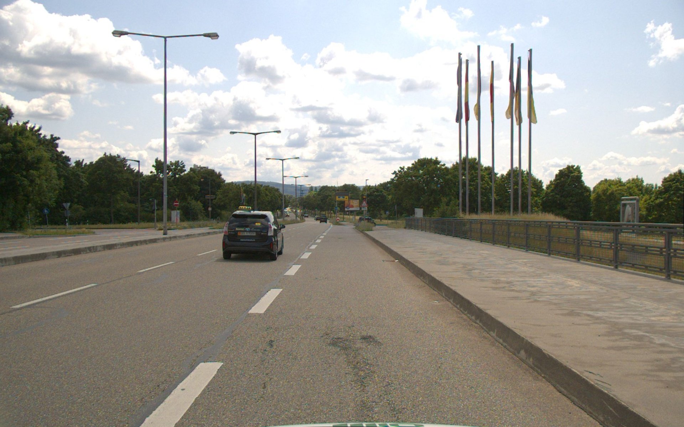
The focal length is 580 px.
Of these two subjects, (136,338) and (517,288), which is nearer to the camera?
(136,338)

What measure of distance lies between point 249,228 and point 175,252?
14.0 feet

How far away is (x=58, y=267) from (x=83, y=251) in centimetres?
513

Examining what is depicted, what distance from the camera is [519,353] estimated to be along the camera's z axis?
6.35 m

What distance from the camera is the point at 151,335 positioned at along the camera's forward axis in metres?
6.87

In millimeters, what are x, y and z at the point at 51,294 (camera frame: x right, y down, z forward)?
(-5136, 1395, 9980)

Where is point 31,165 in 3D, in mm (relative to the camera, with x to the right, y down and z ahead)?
(-24098, -3254, 43916)

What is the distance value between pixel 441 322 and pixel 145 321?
4.06m

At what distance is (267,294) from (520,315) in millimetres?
4781

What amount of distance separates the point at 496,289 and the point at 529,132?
6113 cm

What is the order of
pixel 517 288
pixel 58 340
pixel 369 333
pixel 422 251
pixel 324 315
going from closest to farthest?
pixel 58 340 < pixel 369 333 < pixel 324 315 < pixel 517 288 < pixel 422 251

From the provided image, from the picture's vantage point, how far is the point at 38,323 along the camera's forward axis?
7.48 metres

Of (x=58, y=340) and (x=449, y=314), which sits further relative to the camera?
(x=449, y=314)

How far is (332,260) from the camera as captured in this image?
61.1ft

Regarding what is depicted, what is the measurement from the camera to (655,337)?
599 centimetres

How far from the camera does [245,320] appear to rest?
7.95m

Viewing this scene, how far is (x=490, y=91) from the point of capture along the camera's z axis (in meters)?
73.1

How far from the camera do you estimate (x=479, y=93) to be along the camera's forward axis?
6672 centimetres

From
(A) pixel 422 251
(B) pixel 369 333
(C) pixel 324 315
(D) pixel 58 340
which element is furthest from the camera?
(A) pixel 422 251

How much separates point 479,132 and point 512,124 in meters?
3.66

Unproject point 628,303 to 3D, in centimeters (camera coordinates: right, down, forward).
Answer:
(403, 127, 823)

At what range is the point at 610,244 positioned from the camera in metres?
14.0
